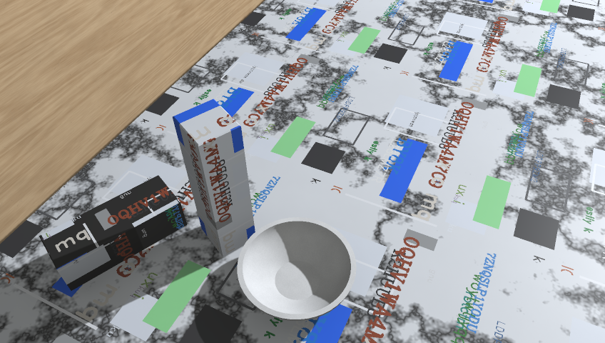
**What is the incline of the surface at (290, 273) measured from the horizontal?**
0°

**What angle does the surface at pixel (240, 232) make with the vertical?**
0°

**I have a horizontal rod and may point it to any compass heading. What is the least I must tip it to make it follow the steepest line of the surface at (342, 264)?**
48°

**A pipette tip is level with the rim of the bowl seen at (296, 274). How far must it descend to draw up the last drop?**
0.9 inches

